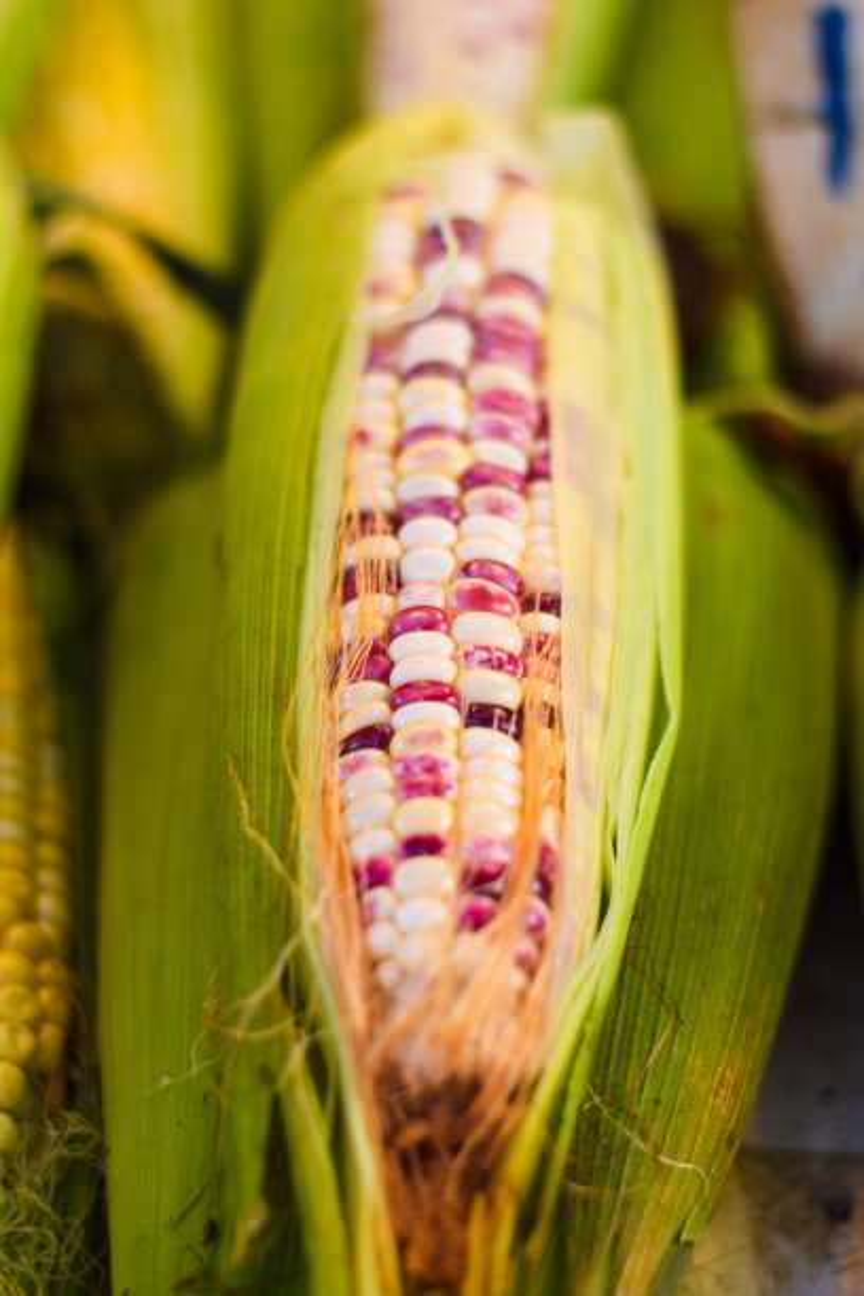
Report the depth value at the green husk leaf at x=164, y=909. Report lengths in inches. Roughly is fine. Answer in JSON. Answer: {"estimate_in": 12}
